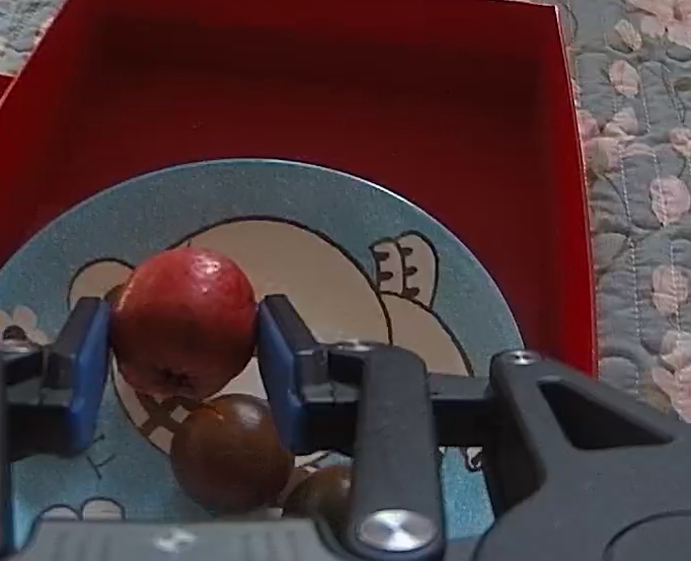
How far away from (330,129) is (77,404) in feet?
0.928

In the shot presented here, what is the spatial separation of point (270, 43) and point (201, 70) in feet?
0.138

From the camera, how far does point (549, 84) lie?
33.3 cm

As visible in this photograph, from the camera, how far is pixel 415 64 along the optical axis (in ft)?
1.188

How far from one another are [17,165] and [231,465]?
0.533 feet

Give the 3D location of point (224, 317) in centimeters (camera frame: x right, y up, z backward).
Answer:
(-2.0, -0.6, -12.7)

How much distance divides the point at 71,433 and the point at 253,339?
4.4 centimetres

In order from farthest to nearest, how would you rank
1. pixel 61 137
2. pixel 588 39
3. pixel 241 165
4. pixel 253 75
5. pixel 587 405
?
pixel 588 39 > pixel 253 75 > pixel 61 137 > pixel 241 165 > pixel 587 405

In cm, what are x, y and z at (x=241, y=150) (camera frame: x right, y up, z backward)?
(-4.9, 6.2, -35.4)

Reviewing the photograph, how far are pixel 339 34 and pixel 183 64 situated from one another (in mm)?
85

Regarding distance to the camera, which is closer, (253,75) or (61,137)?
(61,137)

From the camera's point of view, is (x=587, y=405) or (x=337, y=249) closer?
(x=587, y=405)

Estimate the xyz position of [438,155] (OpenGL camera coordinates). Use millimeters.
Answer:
(45, 58, -354)

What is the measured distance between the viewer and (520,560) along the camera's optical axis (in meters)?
0.061

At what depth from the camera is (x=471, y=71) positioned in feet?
1.183

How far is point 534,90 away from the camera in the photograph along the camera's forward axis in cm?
35.7

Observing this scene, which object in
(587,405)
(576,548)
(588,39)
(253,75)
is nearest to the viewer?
(576,548)

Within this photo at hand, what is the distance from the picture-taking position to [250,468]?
23.7 centimetres

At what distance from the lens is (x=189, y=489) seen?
24.4 centimetres

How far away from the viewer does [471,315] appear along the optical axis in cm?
28.3

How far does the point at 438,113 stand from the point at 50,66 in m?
0.189

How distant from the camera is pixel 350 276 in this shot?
308 millimetres

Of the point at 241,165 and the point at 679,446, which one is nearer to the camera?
the point at 679,446
